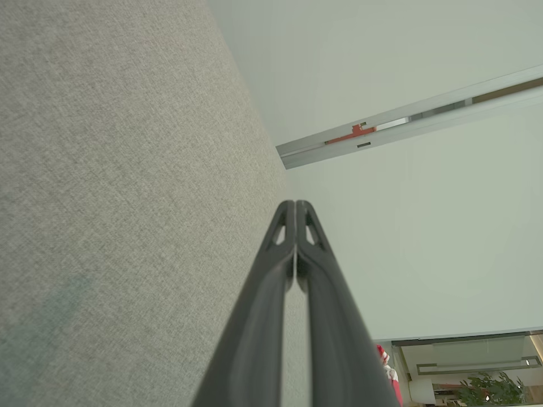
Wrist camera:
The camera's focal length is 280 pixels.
whats closer to the camera the spot at pixel (273, 107) or the spot at pixel (21, 311)
Answer:
The spot at pixel (21, 311).
Would you say the spot at pixel (529, 264) lies more than 0.6 m from where the camera is?
Answer:
Yep.
How far is the spot at pixel (522, 167) from me, looking through this camera?
Answer:
0.643 m.
Please tell me the depth of the spot at pixel (419, 127) as seen from the camera.
Answer:
0.651 m.
Checking: how far is the spot at pixel (273, 107) from the spot at pixel (482, 315)?
Answer:
1.070 m.
Of the two, the spot at pixel (482, 315) and the spot at pixel (416, 102), which is closest to the camera?
Answer:
The spot at pixel (416, 102).
Distance from the spot at pixel (529, 264) to the spot at pixel (522, 167)?
Answer:
0.372 m.
Work out how far the spot at pixel (21, 311) is from the spot at pixel (419, 127).
Answer:
0.751 m.
